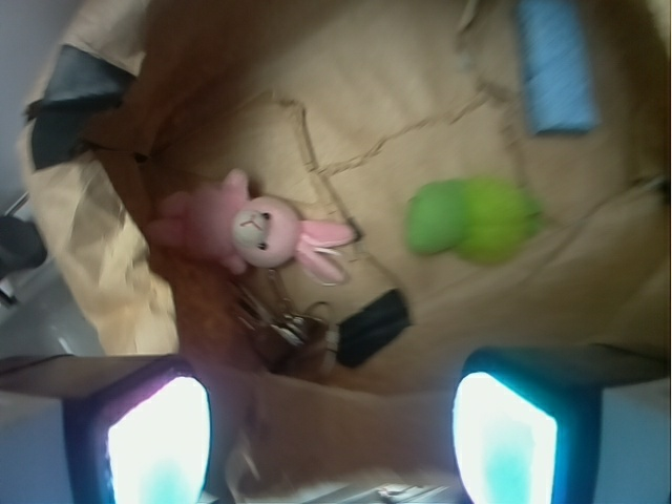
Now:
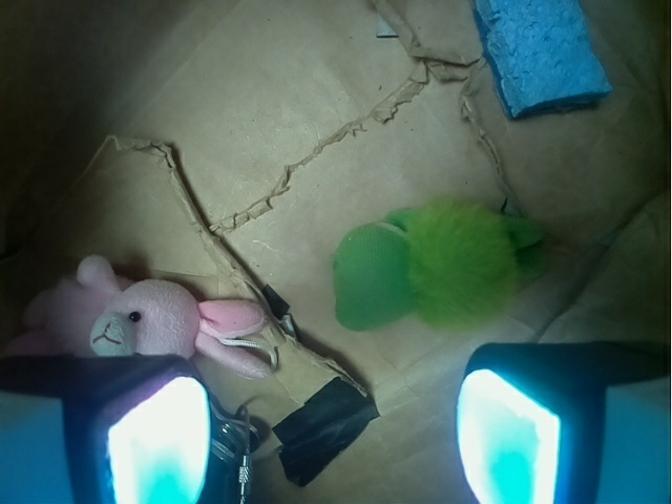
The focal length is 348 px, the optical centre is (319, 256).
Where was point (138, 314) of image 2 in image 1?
[268, 215]
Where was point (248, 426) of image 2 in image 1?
[312, 323]
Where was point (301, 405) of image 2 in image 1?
[359, 311]
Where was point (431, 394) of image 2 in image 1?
[449, 313]
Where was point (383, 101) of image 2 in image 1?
[454, 109]
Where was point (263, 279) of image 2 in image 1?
[349, 212]
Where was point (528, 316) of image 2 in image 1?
[523, 265]
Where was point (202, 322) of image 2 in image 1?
[302, 234]
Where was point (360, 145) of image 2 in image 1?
[434, 133]
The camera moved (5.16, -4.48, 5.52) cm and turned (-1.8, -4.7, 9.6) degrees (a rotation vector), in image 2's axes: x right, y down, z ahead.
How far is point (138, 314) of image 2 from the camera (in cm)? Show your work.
In image 1: (268, 215)
Lens distortion: small
With the camera's turn undone = (268, 215) rotated by (1.8, 4.7, -9.6) degrees = (290, 211)
Parallax in x = 290 − 138 = 152 px
Pixels from centre = 290 − 319 = -29 px
Depth = (focal length × move right − pixels from centre × move ahead) ÷ parallax = (348 × 5.16 − (-29) × 5.52) ÷ 152 = (1795.68 − (-160.08)) ÷ 152 = 1955.76 ÷ 152 = 12.9 cm
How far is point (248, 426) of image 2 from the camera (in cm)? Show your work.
In image 1: (312, 323)
Lens distortion: small
With the camera's turn undone = (312, 323) rotated by (1.8, 4.7, -9.6) degrees = (351, 310)
Parallax in y = 310 − 426 = -116 px
Pixels from centre = 310 − 256 = 54 px
Depth = (focal length × move down − pixels from centre × move ahead) ÷ parallax = (348 × (-4.48) − 54 × 5.52) ÷ (-116) = (-1559.04 − 298.08) ÷ (-116) = -1857.12 ÷ (-116) = 16.0 cm
